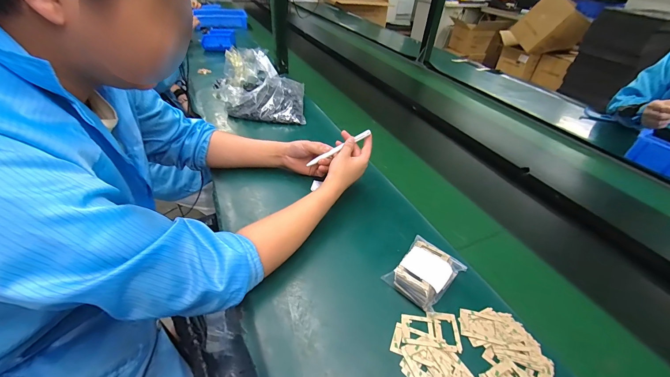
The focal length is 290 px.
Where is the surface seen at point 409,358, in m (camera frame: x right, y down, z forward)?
(0.093, 0.213, 0.363)

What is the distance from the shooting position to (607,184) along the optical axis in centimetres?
86.5

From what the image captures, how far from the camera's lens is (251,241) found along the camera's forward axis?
41.1cm

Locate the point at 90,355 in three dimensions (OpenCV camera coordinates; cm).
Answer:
(-40.2, 27.4, 47.5)

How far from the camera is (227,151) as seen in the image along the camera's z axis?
62.8 centimetres

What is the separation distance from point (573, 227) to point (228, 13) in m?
1.744

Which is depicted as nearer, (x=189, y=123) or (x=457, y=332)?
(x=457, y=332)

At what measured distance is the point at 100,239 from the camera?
274 mm

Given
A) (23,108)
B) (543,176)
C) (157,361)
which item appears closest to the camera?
(23,108)

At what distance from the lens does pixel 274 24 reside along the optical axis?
37.52 inches

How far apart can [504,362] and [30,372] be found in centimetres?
67.4

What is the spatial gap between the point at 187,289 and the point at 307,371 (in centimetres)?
17.6

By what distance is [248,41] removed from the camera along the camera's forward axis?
1.438 meters

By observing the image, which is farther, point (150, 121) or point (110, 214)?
point (150, 121)

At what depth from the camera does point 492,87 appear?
1170mm

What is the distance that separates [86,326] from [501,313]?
0.671 meters

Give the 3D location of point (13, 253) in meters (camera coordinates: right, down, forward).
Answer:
(-0.259, 0.052, 0.233)

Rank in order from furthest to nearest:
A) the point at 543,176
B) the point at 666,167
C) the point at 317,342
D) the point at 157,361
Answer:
the point at 543,176
the point at 666,167
the point at 157,361
the point at 317,342

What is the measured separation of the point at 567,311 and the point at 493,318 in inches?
5.57

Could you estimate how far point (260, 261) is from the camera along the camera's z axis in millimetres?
401

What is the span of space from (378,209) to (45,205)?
0.447 metres

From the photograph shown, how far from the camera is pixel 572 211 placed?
24.73 inches
